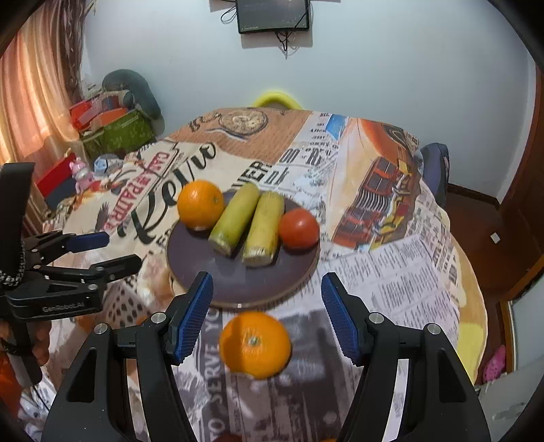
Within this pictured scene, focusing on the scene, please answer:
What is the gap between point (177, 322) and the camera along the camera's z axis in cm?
7.3

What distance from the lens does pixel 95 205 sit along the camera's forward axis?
31.9 centimetres

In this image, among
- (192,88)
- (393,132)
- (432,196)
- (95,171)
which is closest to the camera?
(432,196)

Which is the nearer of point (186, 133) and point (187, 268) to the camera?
point (187, 268)

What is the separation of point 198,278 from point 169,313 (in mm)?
28

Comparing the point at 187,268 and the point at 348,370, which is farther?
the point at 187,268

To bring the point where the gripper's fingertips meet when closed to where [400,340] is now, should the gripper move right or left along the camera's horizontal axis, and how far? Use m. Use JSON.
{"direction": "right", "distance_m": 0.052}

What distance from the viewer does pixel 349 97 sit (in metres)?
1.008

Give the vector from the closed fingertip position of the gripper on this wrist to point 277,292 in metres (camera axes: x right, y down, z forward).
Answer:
(0.011, 0.031, 0.075)

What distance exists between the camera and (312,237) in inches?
9.12

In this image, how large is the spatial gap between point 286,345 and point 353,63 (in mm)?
1311

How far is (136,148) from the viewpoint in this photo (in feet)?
4.145

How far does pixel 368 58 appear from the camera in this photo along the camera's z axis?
31.09 inches

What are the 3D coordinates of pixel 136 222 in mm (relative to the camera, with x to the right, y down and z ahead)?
(-217, -5, 307)

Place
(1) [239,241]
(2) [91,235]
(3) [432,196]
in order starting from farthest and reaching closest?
(3) [432,196]
(1) [239,241]
(2) [91,235]

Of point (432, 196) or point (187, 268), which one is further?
point (432, 196)

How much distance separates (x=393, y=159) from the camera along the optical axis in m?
0.377

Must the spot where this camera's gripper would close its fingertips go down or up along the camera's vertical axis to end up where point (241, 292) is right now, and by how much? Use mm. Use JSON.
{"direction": "down", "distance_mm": 35}

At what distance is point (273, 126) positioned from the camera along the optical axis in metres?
0.502

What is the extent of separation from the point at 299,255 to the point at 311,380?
5.62 inches

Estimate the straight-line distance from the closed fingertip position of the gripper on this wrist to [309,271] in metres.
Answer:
0.103

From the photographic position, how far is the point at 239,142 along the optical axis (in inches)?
18.30

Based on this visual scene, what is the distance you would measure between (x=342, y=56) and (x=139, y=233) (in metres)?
1.262

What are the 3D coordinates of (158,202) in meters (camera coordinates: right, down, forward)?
(-0.190, -0.041, 0.339)

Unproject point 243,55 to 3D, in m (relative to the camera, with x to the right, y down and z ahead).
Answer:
(-0.130, -1.006, 0.945)

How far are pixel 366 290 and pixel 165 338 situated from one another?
21.3 centimetres

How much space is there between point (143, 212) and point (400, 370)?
1.393ft
